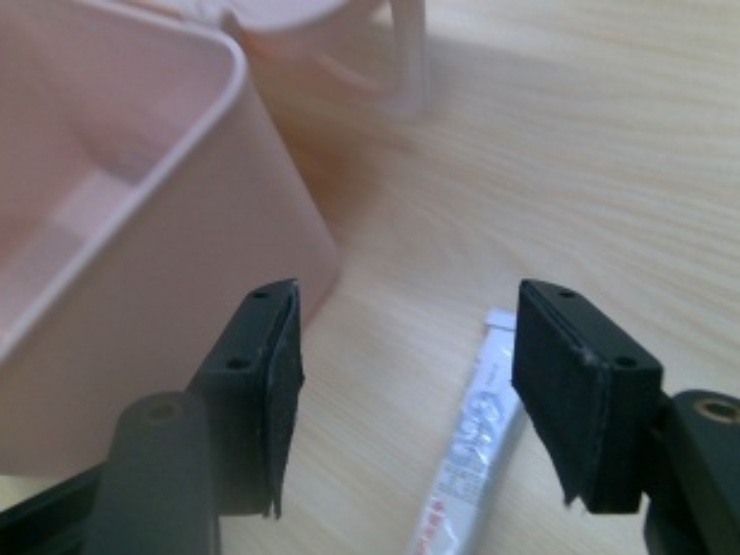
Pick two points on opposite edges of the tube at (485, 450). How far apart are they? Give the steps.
True span ≈ 2.3 cm
Edges: (452, 439), (509, 458)
Span in pixels = √((509 - 452)² + (458 - 439)²) = 60 px
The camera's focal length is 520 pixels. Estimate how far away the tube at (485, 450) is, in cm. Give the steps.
Distance = focal length × true span / span in pixels = 520 × 2.3 / 60 = 19.9 cm
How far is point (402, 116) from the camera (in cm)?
30.1
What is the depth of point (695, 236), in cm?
22.4
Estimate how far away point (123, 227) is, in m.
0.146
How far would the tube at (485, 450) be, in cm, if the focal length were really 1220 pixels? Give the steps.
Distance = focal length × true span / span in pixels = 1220 × 2.3 / 60 = 46.8 cm
